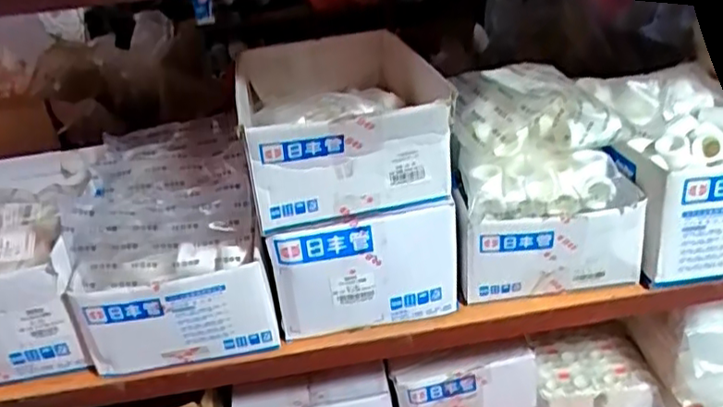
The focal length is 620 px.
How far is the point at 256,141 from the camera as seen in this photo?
0.545 m

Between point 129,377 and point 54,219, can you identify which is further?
point 54,219

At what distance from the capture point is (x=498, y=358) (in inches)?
32.83

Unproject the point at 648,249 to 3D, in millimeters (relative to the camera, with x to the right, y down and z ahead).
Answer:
(319, 51, 690)

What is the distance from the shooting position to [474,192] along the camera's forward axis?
2.146 feet

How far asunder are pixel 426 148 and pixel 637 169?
25.7cm

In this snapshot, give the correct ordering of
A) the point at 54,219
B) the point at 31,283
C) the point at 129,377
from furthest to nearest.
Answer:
the point at 54,219, the point at 129,377, the point at 31,283

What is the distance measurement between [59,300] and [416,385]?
1.494 feet

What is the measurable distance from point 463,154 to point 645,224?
0.699 feet

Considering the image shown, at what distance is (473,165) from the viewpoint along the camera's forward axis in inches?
27.31

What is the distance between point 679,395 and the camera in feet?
2.780

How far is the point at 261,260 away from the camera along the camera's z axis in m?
0.628

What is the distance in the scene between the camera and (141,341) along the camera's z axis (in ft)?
2.105

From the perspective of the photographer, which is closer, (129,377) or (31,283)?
(31,283)

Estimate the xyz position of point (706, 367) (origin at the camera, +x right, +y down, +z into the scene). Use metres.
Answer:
(0.434, 0.206, 0.780)

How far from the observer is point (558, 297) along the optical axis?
71.5 centimetres

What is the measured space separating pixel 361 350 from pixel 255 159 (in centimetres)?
24.6

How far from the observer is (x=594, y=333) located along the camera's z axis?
3.152 feet

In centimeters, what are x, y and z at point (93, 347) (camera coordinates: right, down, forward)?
(-27.8, 14.9, 64.4)

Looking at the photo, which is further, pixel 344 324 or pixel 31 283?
pixel 344 324

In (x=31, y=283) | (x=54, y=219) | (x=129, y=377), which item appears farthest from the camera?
(x=54, y=219)

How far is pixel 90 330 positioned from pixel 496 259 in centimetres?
43.0

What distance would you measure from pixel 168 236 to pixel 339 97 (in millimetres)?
232
